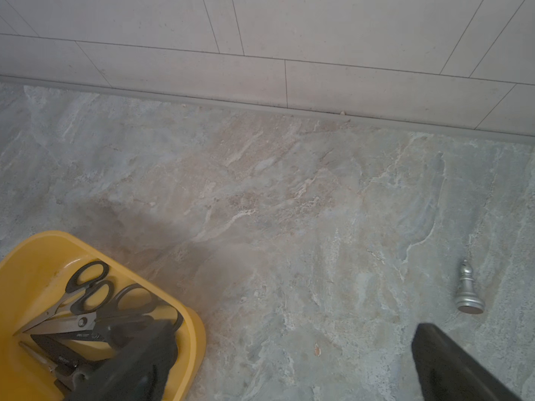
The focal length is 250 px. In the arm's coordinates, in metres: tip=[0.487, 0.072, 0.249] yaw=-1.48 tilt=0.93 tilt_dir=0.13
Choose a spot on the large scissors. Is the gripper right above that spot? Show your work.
Large scissors: pixel (93, 285)
Where the gripper would land: (302, 327)
Gap right in the image ≈ -0.273 m
Gap up in the image ≈ 0.044 m
Image right, in the arm's axes = (cos(yaw), sin(yaw)) = (cos(-1.48), sin(-1.48)) = (0.091, -0.996)
Image up, in the arm's axes = (-sin(yaw), cos(yaw)) = (0.996, 0.091)
Move = gap right × image right + gap up × image up = -0.273 × (0.091, -0.996) + 0.044 × (0.996, 0.091) = (0.019, 0.276) m
Target = tip + move = (0.487, 0.072) + (0.019, 0.276) = (0.506, 0.348) m
Distance to move = √(0.019² + 0.276²) = 0.277 m
Lined up (within 0.02 m)? 0.277 ≥ 0.02, so no
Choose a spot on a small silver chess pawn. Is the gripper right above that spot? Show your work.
Small silver chess pawn: pixel (470, 304)
Where the gripper would land: (302, 327)
Gap right in the image ≈ 0.186 m
Gap up in the image ≈ 0.022 m
Image right, in the arm's axes = (cos(yaw), sin(yaw)) = (cos(-1.48), sin(-1.48)) = (0.091, -0.996)
Image up, in the arm's axes = (-sin(yaw), cos(yaw)) = (0.996, 0.091)
Move = gap right × image right + gap up × image up = 0.186 × (0.091, -0.996) + 0.022 × (0.996, 0.091) = (0.039, -0.183) m
Target = tip + move = (0.487, 0.072) + (0.039, -0.183) = (0.526, -0.111) m
Distance to move = √(0.039² + (-0.183)²) = 0.187 m
Lined up (within 0.02 m)? 0.187 ≥ 0.02, so no
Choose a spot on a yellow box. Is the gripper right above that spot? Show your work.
Yellow box: pixel (33, 263)
Where the gripper would land: (302, 327)
Gap right in the image ≈ -0.330 m
Gap up in the image ≈ 0.063 m
Image right, in the arm's axes = (cos(yaw), sin(yaw)) = (cos(-1.48), sin(-1.48)) = (0.091, -0.996)
Image up, in the arm's axes = (-sin(yaw), cos(yaw)) = (0.996, 0.091)
Move = gap right × image right + gap up × image up = -0.330 × (0.091, -0.996) + 0.063 × (0.996, 0.091) = (0.033, 0.334) m
Target = tip + move = (0.487, 0.072) + (0.033, 0.334) = (0.520, 0.406) m
Distance to move = √(0.033² + 0.334²) = 0.336 m
Lined up (within 0.02 m)? 0.336 ≥ 0.02, so no
